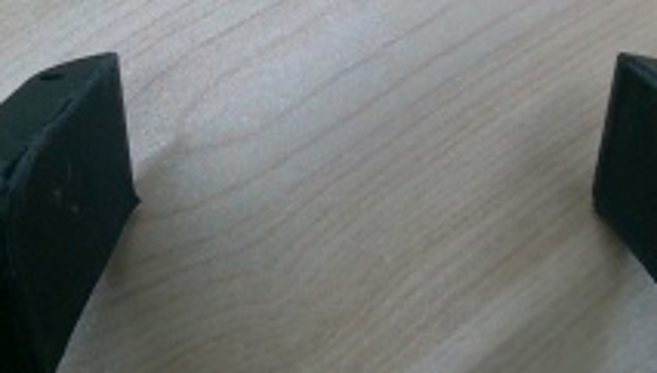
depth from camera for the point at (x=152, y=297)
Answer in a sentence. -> From the viewpoint of this photo, the point at (x=152, y=297) is 9.8 cm away.
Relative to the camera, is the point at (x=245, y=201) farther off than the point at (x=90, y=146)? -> Yes.
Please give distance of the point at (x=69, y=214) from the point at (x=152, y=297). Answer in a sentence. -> In the real scene, the point at (x=69, y=214) and the point at (x=152, y=297) are separated by 2.5 cm, point to point.
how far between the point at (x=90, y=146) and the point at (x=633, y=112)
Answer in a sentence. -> The estimated distance from the point at (x=633, y=112) to the point at (x=90, y=146) is 6.8 cm.
